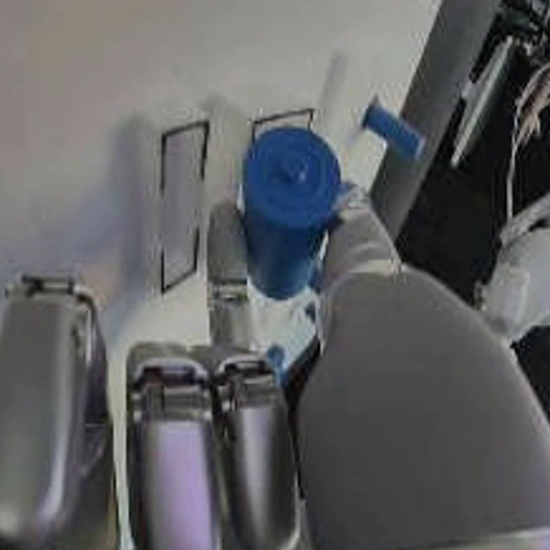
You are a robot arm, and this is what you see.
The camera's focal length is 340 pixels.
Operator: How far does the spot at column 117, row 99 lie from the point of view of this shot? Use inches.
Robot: 3.5 in
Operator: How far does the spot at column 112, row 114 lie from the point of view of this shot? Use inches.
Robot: 3.5 in
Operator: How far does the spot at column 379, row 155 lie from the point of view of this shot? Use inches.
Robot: 12.3 in
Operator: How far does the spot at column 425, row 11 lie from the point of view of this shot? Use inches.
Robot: 8.9 in
